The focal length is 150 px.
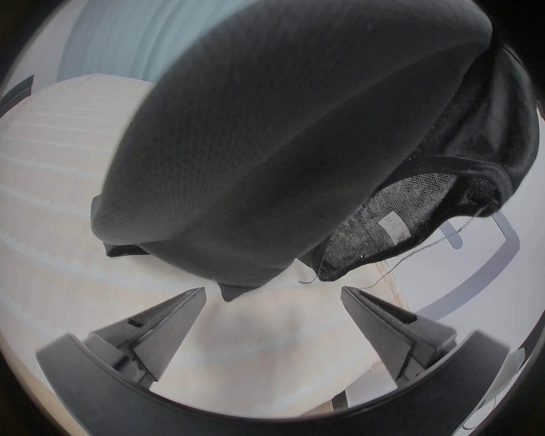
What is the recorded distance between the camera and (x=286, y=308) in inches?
6.90

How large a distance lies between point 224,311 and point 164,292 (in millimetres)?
66

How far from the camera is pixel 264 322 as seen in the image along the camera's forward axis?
0.491ft

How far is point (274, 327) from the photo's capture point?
0.489 ft

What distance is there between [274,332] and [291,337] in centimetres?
2.6

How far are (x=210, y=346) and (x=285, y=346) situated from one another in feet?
0.278

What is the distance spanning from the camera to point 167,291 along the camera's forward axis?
121 mm

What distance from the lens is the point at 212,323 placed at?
0.124 metres

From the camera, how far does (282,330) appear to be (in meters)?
0.151

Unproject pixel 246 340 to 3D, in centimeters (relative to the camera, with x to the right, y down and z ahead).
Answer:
(-2.7, 13.0, 12.6)

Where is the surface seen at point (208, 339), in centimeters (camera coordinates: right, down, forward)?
(-6.2, 11.8, 11.1)

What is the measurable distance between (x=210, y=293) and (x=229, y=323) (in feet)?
0.126

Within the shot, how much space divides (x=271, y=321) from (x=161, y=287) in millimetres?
128

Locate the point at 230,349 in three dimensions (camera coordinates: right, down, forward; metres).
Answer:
(-0.041, 0.132, 0.113)

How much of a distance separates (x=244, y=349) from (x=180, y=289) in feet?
0.301

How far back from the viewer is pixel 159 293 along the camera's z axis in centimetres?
11.4

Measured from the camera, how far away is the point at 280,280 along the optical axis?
20.1 centimetres

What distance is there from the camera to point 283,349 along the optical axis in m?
0.134
